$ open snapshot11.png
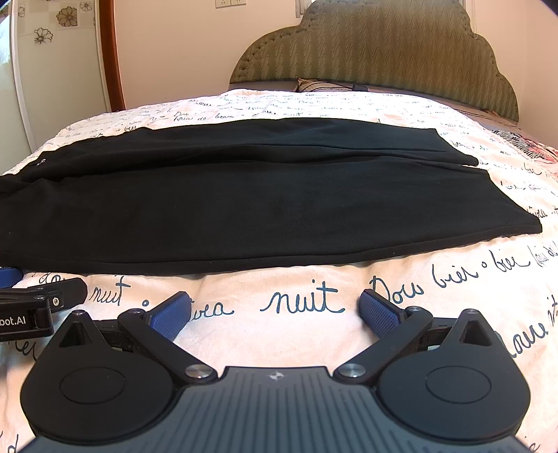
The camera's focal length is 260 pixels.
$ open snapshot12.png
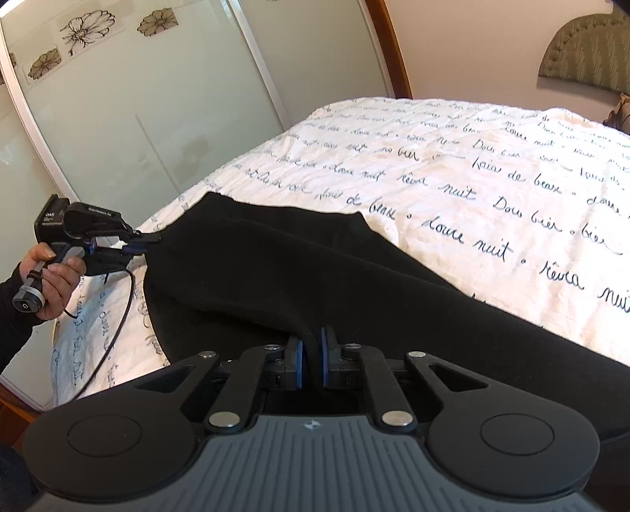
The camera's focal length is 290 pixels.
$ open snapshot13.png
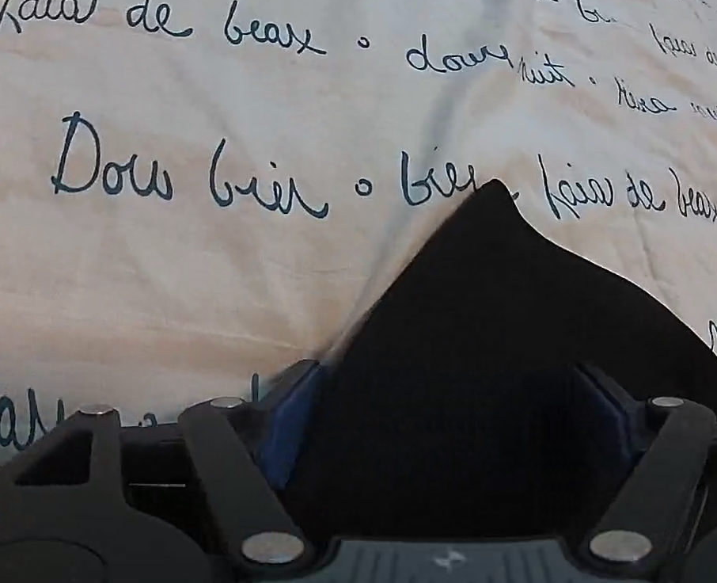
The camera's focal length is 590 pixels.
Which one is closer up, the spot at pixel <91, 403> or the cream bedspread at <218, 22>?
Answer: spot at pixel <91, 403>
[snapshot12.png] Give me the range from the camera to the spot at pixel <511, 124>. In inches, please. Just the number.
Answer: 14
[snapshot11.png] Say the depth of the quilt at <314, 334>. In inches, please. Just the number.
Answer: 5
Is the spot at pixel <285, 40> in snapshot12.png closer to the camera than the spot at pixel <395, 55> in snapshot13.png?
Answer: no
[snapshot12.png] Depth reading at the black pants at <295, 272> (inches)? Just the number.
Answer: 9
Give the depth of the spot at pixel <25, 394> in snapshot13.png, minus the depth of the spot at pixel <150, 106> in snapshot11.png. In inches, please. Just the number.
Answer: -21
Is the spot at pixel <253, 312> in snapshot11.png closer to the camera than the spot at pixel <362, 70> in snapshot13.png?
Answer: yes
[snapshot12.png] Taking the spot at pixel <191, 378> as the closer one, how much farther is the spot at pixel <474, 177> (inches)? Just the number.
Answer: 9
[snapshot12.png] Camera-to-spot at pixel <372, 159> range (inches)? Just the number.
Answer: 16
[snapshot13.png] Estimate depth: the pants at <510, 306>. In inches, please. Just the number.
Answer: 6
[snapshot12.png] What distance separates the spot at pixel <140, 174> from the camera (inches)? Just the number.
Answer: 29
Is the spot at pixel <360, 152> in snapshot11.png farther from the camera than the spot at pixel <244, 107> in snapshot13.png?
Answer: yes
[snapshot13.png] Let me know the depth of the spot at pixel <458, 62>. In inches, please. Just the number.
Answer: 8
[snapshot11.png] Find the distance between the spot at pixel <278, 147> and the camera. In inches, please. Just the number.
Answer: 11
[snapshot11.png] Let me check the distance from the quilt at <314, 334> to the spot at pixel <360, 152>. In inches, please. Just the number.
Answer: 9
